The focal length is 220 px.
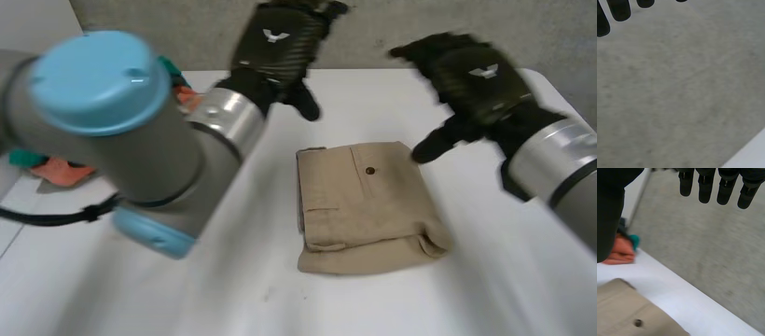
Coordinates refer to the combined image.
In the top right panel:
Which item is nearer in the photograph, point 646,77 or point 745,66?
point 646,77

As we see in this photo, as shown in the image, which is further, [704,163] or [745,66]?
[745,66]

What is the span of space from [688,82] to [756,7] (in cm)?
55.2

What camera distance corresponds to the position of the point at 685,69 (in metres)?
0.745

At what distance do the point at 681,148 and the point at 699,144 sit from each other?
0.064 metres

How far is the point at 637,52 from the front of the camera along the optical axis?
0.682 metres

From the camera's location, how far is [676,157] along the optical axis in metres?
0.647

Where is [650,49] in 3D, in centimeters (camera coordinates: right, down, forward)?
(-9.6, -10.7, 70.4)

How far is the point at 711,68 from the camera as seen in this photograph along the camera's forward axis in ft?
2.615

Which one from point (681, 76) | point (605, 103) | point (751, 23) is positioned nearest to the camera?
point (605, 103)

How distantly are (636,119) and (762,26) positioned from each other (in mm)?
721

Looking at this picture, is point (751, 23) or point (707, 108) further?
point (751, 23)

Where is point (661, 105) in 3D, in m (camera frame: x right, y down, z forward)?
(-0.057, 0.063, 0.670)

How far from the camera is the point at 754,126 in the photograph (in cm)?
81.8

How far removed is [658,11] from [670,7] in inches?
2.19

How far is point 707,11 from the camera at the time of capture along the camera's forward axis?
0.864 metres

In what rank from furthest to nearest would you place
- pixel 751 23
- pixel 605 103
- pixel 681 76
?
pixel 751 23 > pixel 681 76 > pixel 605 103

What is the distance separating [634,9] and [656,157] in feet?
1.507

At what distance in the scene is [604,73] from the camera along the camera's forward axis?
61.8 centimetres

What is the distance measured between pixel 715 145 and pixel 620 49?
0.419 metres

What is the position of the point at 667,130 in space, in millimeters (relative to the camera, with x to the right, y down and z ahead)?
(-38, 136, 658)

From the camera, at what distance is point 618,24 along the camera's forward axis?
67.7 cm

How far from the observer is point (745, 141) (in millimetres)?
778
